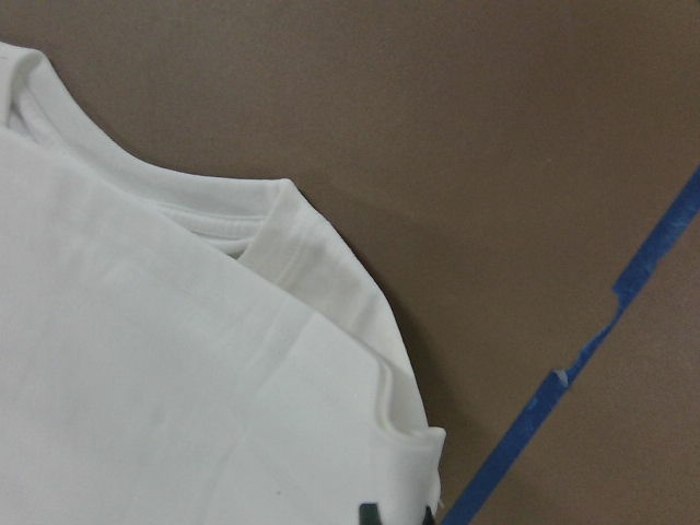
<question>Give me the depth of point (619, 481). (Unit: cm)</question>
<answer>Around 21.5 centimeters.</answer>
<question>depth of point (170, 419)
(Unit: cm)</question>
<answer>Around 23.9 centimeters.</answer>
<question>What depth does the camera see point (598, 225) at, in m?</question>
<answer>Around 0.212 meters.</answer>
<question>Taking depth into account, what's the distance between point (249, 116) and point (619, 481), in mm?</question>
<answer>Around 230 millimeters.</answer>
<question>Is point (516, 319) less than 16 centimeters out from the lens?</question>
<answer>No.</answer>
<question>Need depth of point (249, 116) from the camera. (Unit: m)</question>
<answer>Around 0.237 meters.</answer>
